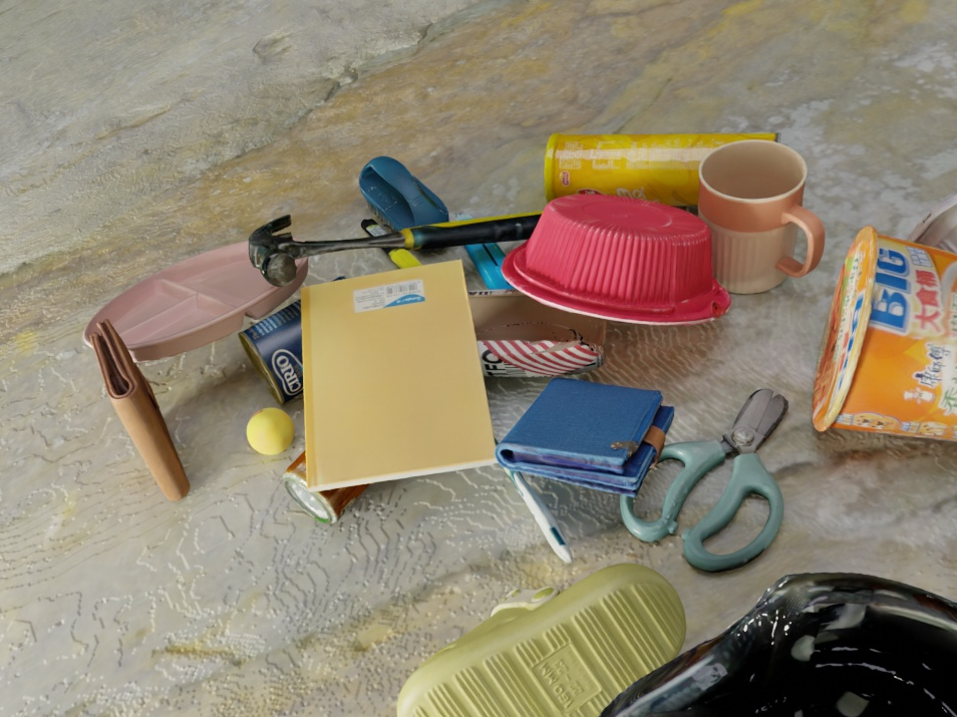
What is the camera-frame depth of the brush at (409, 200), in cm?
94.5
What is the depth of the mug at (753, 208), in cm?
77.8
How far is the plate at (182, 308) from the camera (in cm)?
88.7
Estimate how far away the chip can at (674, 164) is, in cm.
88.5
